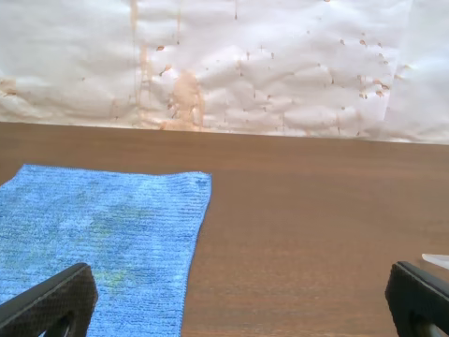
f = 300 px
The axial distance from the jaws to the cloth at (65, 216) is 0.222 m.
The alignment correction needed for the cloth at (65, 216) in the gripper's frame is 0.223 m to the left and 0.144 m down.
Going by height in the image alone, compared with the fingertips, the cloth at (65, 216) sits higher.
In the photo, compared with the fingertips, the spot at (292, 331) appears lower.
